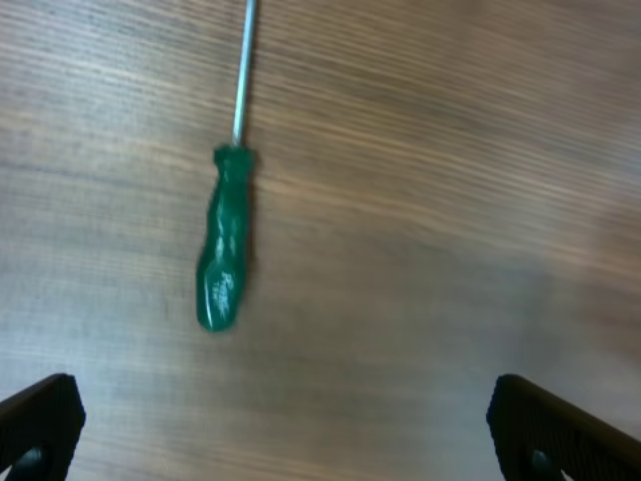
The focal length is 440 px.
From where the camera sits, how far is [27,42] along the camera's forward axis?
149 millimetres

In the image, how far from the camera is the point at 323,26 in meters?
0.163

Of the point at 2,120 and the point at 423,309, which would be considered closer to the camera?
the point at 2,120

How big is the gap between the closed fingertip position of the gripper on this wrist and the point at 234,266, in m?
0.077

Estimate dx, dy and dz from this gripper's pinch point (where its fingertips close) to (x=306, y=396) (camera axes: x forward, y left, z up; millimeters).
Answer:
(107, -1, -39)

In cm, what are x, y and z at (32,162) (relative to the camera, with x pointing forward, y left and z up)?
(15.9, 11.1, 3.0)

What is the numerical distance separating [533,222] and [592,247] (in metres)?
0.033

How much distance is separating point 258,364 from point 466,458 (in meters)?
0.121

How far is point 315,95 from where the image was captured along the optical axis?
16.9 cm

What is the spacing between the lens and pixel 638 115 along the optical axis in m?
0.191

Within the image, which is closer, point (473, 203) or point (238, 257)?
point (238, 257)

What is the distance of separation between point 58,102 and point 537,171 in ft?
0.640

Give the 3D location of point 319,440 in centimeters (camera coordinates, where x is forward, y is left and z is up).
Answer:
(20.9, 0.1, -9.7)

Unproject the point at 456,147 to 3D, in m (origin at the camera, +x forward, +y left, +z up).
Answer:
(0.183, -0.055, 0.038)

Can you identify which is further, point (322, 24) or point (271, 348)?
point (271, 348)

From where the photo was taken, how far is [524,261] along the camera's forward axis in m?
0.201

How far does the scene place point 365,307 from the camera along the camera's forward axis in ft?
0.640

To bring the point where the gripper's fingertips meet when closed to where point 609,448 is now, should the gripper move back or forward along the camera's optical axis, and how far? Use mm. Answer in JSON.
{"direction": "back", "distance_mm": 29}

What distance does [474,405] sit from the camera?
217 mm

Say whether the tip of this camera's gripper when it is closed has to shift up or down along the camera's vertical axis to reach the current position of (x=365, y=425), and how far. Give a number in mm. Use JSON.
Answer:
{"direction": "down", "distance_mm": 56}

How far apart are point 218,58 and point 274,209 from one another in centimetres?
6.1

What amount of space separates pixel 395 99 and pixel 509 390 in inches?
4.73

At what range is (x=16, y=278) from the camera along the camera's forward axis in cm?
16.9

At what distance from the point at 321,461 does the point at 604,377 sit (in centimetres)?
14.7

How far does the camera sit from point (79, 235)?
6.62 inches
